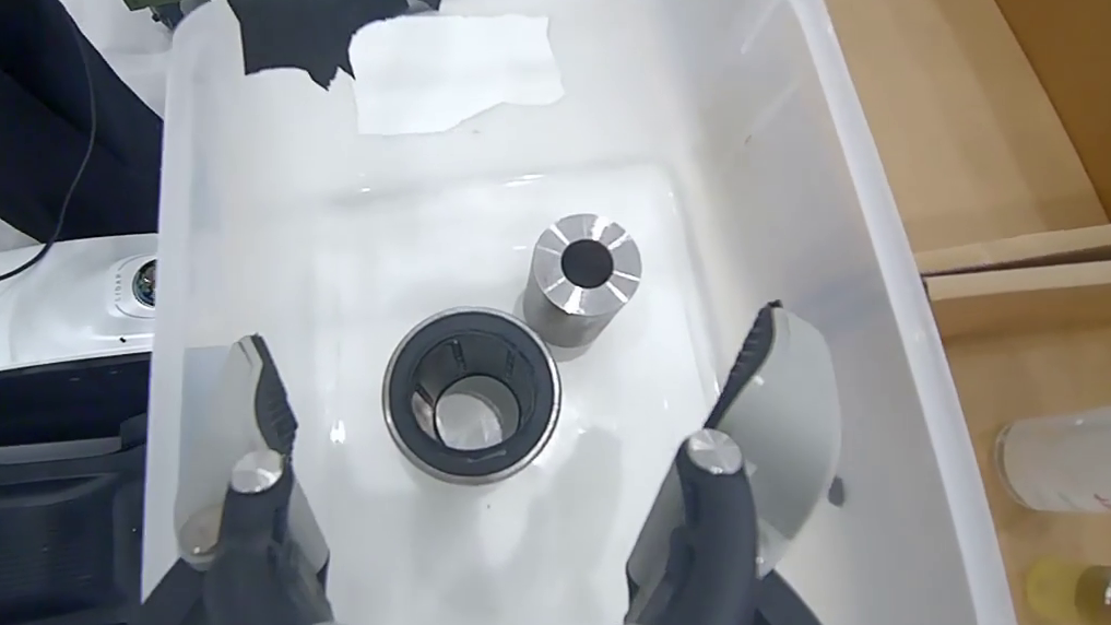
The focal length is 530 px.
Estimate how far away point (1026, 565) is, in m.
0.20
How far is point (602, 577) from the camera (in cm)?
20.1
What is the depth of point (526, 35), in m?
0.17
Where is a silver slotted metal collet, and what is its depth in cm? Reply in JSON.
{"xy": [587, 282], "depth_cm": 18.3}
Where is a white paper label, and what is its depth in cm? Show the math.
Position in the image: (457, 71)
Endpoints: (353, 83), (555, 59)
Size in the image = sqrt((555 - 353)**2 + (83 - 59)**2) = 203 px
Actual size ~ 7.1 cm
Depth = focal length * actual size / size in the image = 530 * 7.1 / 203 = 18.5 cm
